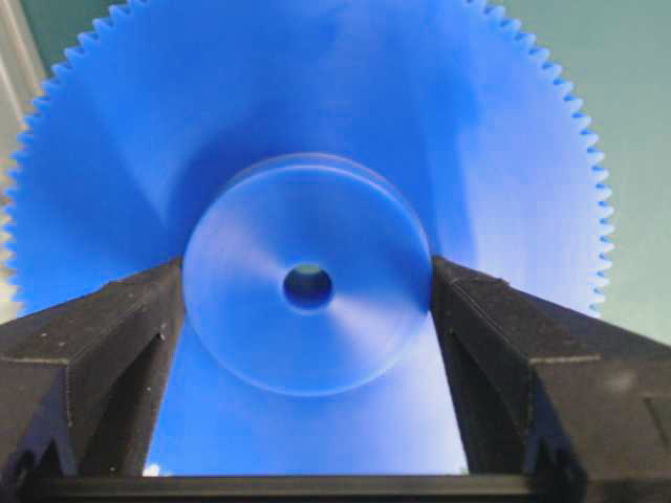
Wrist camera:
How far is the surface at (87, 365) from me, looking through this camera? (Unit: cm) Answer: 10
Find the distance between the surface at (130, 450) and the camera. (Unit: cm) Answer: 13
What's the range from the camera to the surface at (645, 162)? (Unit: cm) Answer: 24
Give the depth of the surface at (639, 378) relative to the camera. (Unit: cm) Answer: 9
What is the distance between the camera and the surface at (90, 365)? (Unit: cm) Answer: 10
Between the surface at (16, 35) and the surface at (278, 269), which is at greater depth? Answer: surface at (16, 35)
Checking: how far is the surface at (130, 450) from the surface at (639, 378)? (Unit: cm) Answer: 9
